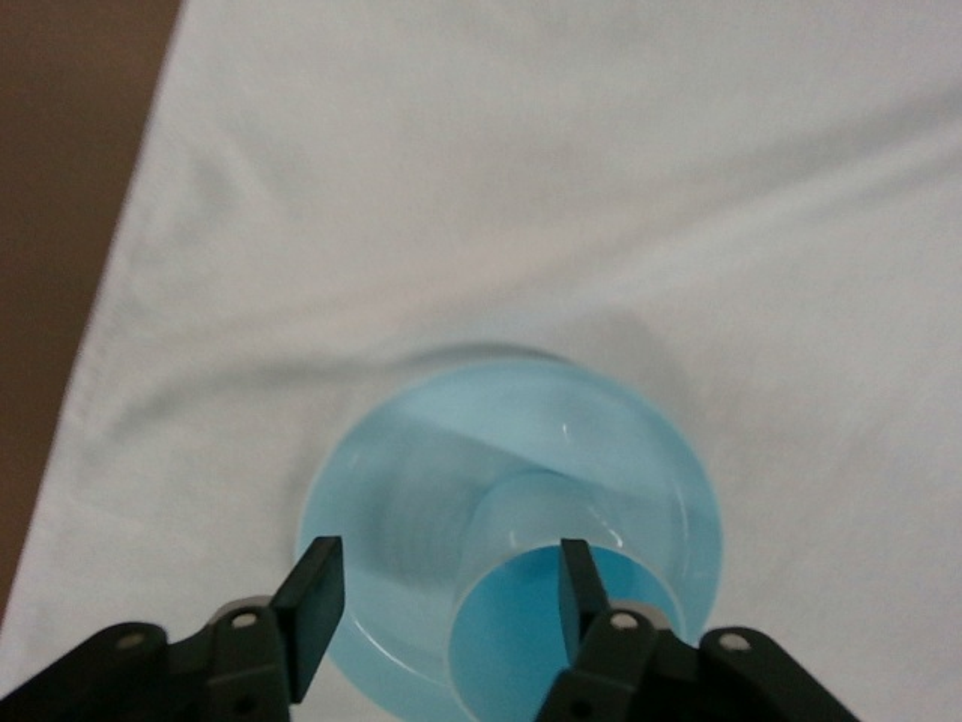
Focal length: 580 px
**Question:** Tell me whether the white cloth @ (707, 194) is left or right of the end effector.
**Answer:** right

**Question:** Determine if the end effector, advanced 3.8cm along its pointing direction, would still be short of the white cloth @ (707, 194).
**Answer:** yes

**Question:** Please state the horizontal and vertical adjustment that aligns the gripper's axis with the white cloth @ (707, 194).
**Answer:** right: 9.9cm; up: 12.5cm

